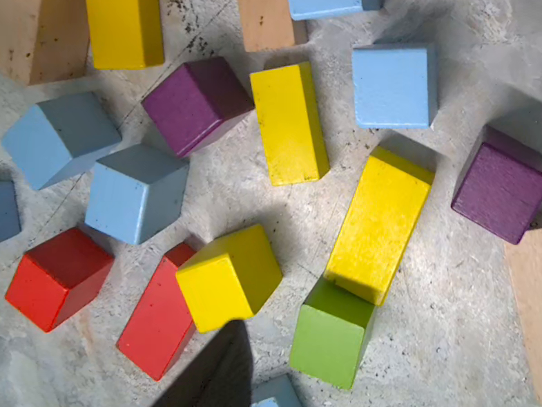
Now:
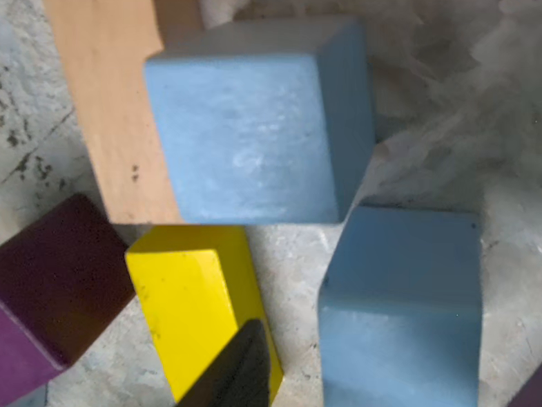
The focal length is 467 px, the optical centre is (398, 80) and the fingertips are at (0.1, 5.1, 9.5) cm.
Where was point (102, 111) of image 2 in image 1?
out of view
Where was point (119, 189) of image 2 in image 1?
[253, 31]
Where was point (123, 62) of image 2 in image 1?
out of view
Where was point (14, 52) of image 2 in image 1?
out of view
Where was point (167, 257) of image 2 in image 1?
[273, 71]
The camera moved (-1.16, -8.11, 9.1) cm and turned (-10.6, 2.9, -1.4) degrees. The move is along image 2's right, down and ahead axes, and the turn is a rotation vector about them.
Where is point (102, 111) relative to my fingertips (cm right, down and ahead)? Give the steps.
In image 1: out of view, so can't triangulate
Depth: about 9.7 cm
Right of the camera = (x - centre x) * depth / focal length = (102 - 398) * 9.7 / 467 = -6.1 cm
Down from the camera = (y - centre y) * depth / focal length = (111 - 80) * 9.7 / 467 = 0.6 cm
Offset = (right, down, depth) - fingertips = (-6.1, 0.6, 9.7) - (0.1, 5.1, 9.5) = (-6.2, -4.5, 0.2) cm
If I closed now, would that point be between the fingertips? no
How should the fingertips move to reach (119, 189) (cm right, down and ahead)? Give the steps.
In image 1: (253, 31)
Lens distortion: small
With the camera's turn undone = (253, 31) rotated by (10.6, -2.9, 1.4) degrees = (223, -65)
Disparity in y = -65 - 189 = -254 px
Pixels from centre = -65 - 80 = -145 px
Depth = (focal length * move down - pixels from centre * move ahead) / disparity = (467 * (-8.11) - (-145) * 9.1) / (-254) = (-3787.37 - (-1319.5)) / (-254) = -2467.87 / (-254) = 9.7 cm
Right of the camera: about -5.8 cm
Down from the camera: about 2.1 cm
Offset = (right, down, depth) - fingertips = (-5.8, 2.1, 9.7) - (0.1, 5.1, 9.5) = (-5.9, -3.0, 0.2) cm
If I closed now, would that point be between the fingertips? no
